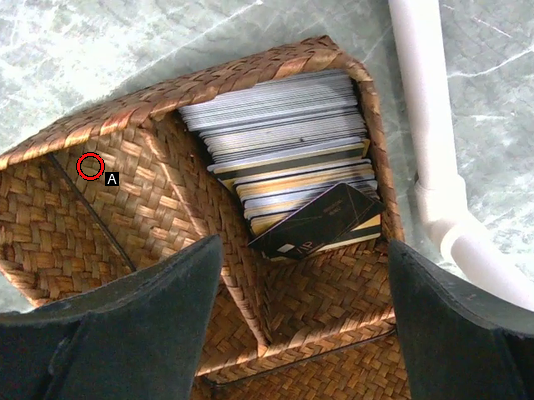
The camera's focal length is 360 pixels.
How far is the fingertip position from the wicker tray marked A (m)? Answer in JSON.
{"result_m": 0.165}
